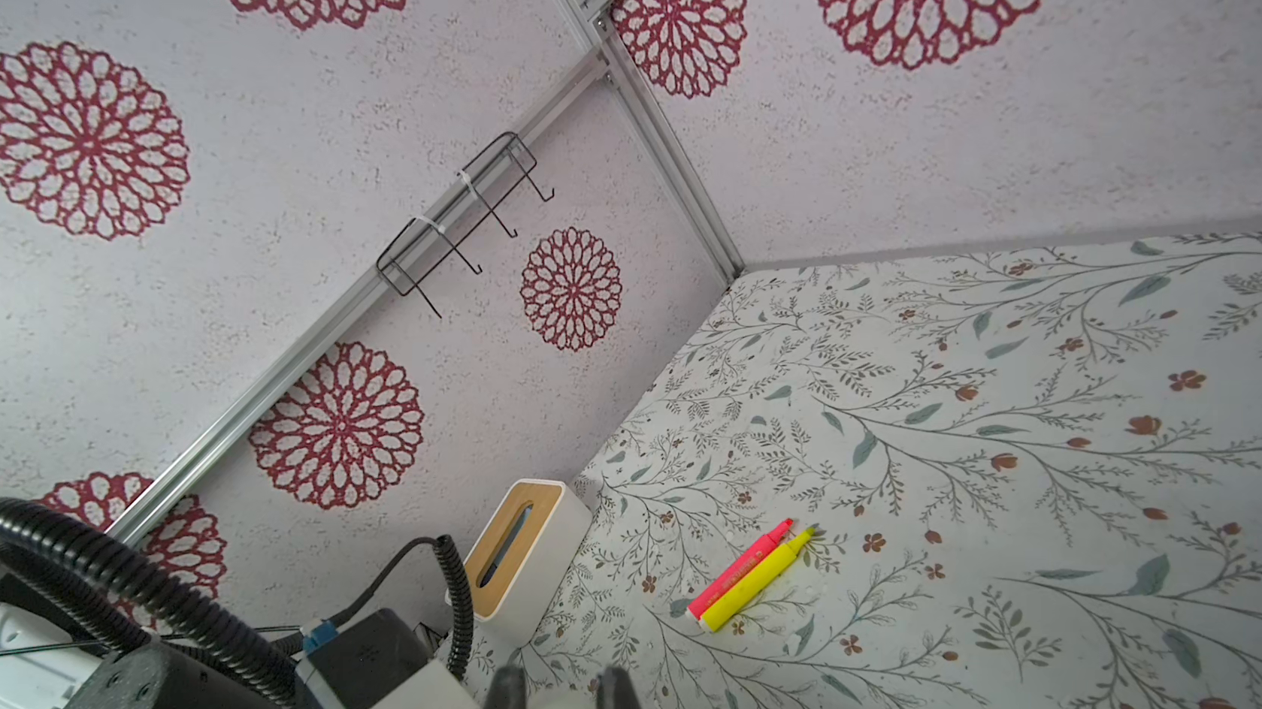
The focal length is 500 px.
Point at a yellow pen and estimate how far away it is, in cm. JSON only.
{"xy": [786, 551], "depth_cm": 42.6}
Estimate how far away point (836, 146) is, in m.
0.59
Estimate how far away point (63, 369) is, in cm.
52.7
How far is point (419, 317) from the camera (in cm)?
67.1
